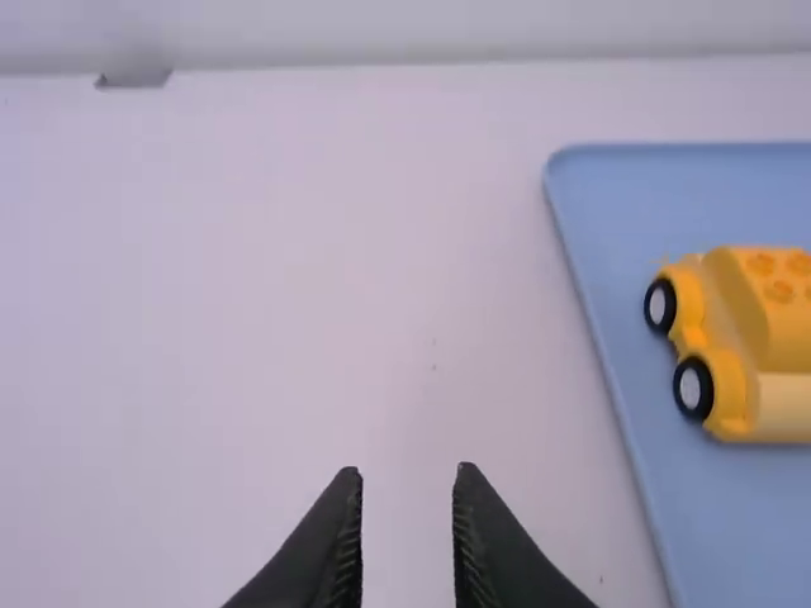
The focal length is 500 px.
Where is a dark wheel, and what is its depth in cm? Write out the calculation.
Pixel: (693, 389)
Endpoints: (693, 356), (693, 418)
Apparent span = 418 - 356 = 62 px
Actual span ≈ 2.7 cm
Depth = focal length · actual span / apparent span = 500 · 2.7 / 62 = 21.8 cm
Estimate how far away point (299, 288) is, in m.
0.29
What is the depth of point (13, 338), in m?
0.27
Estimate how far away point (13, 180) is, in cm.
36.4
